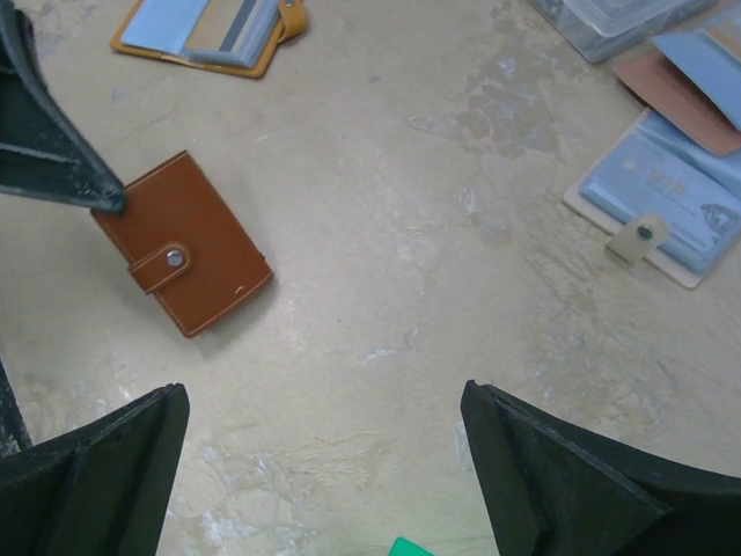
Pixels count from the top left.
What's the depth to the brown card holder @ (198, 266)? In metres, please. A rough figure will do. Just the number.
0.32

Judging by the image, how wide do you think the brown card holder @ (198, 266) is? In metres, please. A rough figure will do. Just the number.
0.07

